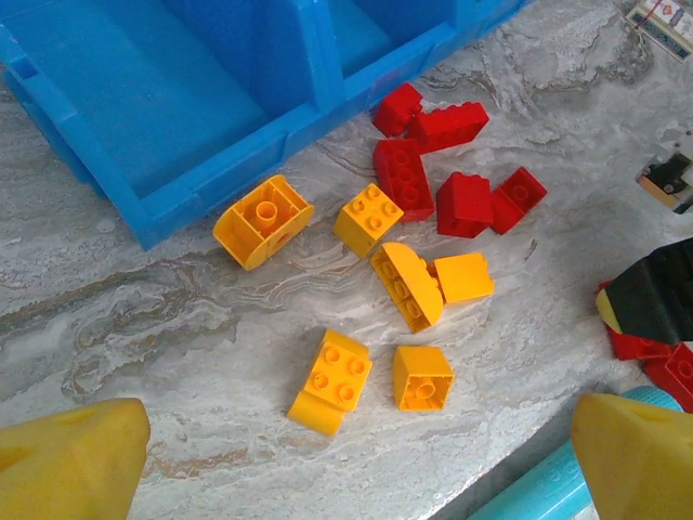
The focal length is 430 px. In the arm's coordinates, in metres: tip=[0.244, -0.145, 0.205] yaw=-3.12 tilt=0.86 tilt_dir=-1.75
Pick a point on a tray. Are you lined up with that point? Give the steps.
Tray: pixel (164, 119)
Where the gripper would land if it went straight down: (290, 431)
Error right in the image ≈ -0.107 m
Error up in the image ≈ 0.215 m
Image right, in the arm's axes = (cos(yaw), sin(yaw)) = (cos(-3.12), sin(-3.12)) = (-1.000, -0.022)
Image up, in the arm's axes = (-sin(yaw), cos(yaw)) = (0.022, -1.000)
Move = error right × image right + error up × image up = -0.107 × (-1.000, -0.022) + 0.215 × (0.022, -1.000) = (0.112, -0.213) m
Goal = tip + move = (0.244, -0.145) + (0.112, -0.213) = (0.356, -0.358) m
Distance to move = √(0.112² + (-0.213)²) = 0.241 m
Lined up (within 0.02 m)? 0.241 ≥ 0.02, so no
